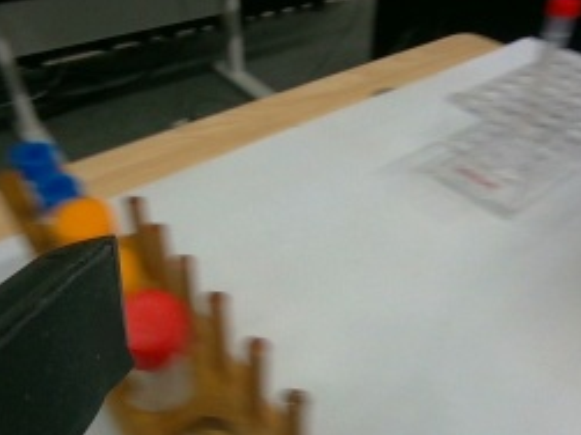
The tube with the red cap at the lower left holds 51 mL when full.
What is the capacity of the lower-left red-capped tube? 51 mL
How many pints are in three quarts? 6 pints
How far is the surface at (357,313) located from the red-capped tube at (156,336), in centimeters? 18.7 cm
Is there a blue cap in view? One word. Yes
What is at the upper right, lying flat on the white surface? clear plastic tray with round wells
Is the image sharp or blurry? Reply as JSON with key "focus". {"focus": "blurry"}
